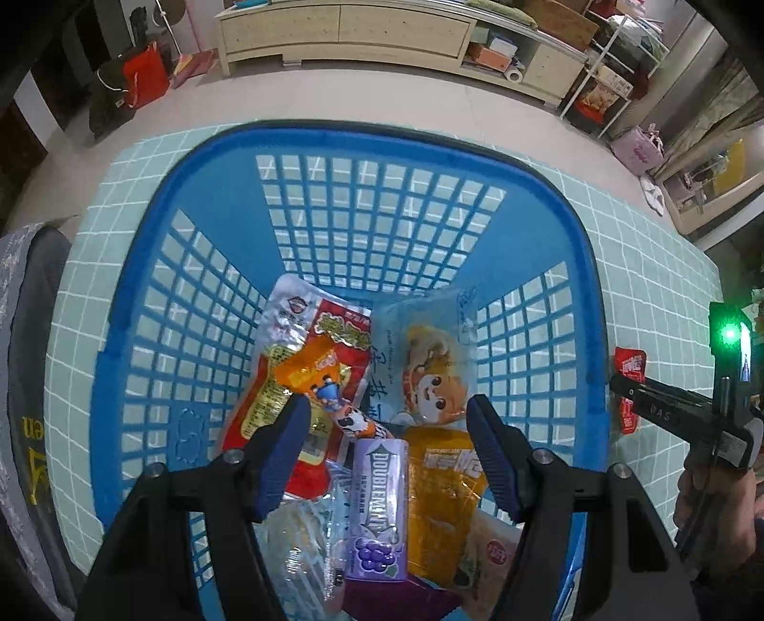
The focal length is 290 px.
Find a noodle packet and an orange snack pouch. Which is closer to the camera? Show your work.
Noodle packet: pixel (423, 337), depth: about 16.3 cm
Orange snack pouch: pixel (447, 479), depth: about 13.2 cm
Depths: 13.2 < 16.3
Closer to the camera: orange snack pouch
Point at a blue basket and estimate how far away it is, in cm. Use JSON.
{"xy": [367, 212], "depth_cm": 13.6}
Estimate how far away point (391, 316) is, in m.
0.183
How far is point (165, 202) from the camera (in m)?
0.082
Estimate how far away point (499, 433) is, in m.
0.085
